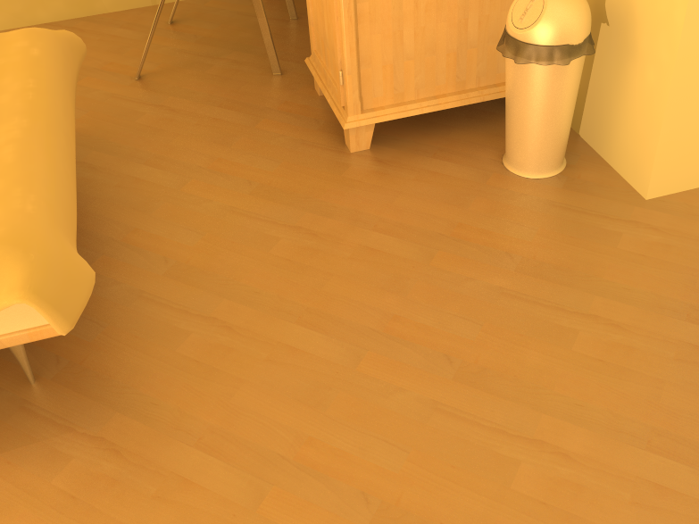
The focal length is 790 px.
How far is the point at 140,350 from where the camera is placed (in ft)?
5.99

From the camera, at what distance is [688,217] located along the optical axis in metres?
2.08

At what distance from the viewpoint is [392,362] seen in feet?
5.75

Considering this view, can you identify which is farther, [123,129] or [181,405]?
[123,129]

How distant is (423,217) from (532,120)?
0.40 meters

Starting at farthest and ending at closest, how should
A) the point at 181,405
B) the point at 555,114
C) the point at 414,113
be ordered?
the point at 414,113 → the point at 555,114 → the point at 181,405

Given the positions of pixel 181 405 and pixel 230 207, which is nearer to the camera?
pixel 181 405

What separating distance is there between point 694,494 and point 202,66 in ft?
7.26

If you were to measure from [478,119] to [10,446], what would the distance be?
5.42 feet

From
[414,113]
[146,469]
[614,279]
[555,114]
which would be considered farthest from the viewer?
[414,113]

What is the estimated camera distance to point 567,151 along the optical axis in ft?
7.73

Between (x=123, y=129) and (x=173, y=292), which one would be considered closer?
(x=173, y=292)

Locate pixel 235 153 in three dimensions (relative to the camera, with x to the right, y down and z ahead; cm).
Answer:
(-36, -34, 246)

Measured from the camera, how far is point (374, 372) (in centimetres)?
173

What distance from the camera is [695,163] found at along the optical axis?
2.12 m

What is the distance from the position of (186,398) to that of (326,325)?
14.2 inches

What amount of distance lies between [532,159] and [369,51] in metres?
0.56

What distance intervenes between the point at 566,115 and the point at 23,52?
1.48m

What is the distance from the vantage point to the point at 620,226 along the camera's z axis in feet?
6.79

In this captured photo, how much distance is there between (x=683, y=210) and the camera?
2.11 m

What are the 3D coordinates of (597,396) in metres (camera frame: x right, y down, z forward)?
(0.51, 0.28, 1.65)

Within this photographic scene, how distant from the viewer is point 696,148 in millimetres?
2086

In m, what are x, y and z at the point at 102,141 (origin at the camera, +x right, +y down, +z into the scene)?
(-0.81, -0.39, 2.56)
